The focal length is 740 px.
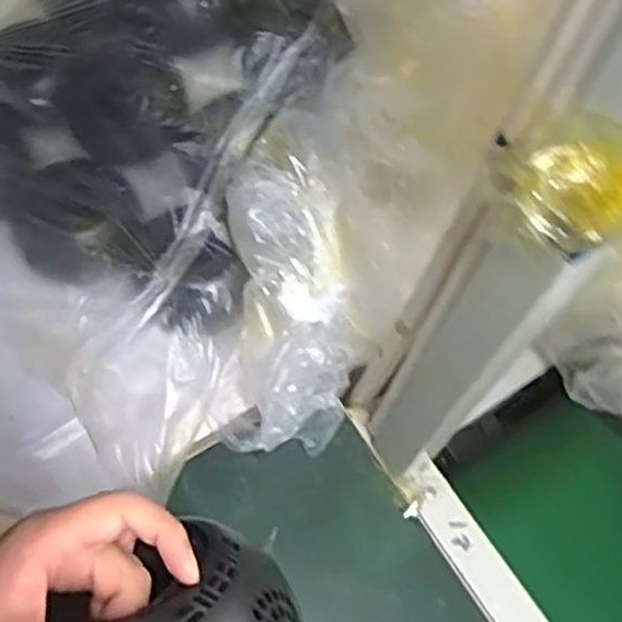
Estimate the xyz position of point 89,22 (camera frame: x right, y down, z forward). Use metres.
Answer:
(-0.245, -0.318, 0.754)

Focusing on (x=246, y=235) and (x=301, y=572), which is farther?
(x=301, y=572)

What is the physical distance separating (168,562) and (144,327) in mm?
369

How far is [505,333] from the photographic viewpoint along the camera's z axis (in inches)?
17.92

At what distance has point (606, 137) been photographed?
11.78 inches

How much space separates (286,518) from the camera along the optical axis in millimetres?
702

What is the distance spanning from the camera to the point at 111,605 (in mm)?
333

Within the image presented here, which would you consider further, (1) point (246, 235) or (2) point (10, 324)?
(2) point (10, 324)

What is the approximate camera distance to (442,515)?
0.724 meters

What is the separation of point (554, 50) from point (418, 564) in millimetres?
506

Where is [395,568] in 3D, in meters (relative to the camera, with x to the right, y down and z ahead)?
(0.070, 0.219, 0.699)

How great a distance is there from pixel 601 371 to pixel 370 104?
0.370 metres

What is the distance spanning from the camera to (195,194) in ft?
2.294

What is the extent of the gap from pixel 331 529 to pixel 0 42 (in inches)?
24.71

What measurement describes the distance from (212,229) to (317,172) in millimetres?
128

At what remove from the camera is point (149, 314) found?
671 millimetres

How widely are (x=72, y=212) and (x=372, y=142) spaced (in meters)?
0.306

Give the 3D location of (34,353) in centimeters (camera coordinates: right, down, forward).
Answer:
(-27.1, 3.8, 71.1)

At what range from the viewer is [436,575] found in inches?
27.51

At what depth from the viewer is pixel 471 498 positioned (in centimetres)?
86.8
